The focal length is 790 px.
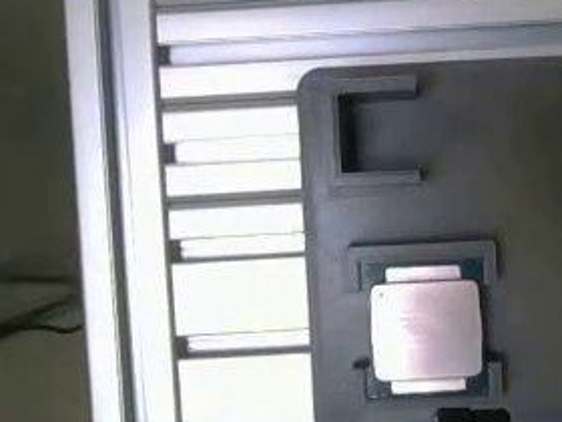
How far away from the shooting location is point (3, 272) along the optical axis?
1.204m

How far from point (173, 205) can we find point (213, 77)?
5.4 centimetres

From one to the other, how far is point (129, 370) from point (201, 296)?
1.72 inches

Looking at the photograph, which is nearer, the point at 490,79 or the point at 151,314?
the point at 490,79

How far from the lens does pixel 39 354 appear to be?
1220 mm

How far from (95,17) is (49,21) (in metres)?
0.900

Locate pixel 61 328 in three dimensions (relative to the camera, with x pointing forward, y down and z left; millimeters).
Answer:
(1205, 168, 310)

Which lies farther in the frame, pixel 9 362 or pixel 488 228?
pixel 9 362

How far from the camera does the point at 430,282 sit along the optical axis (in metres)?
0.292

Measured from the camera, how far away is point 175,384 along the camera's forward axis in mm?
332

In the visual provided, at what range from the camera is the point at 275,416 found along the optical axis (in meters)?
0.326

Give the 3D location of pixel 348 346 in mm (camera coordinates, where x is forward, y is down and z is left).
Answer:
(311, 53, -27)

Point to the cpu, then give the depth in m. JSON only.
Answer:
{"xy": [426, 330], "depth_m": 0.293}

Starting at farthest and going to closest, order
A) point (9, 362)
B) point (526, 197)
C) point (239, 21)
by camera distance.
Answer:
point (9, 362)
point (239, 21)
point (526, 197)

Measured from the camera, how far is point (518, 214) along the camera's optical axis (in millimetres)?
300

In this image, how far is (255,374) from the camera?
32.7 centimetres

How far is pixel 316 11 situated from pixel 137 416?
18.1cm

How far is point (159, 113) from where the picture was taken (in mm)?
330
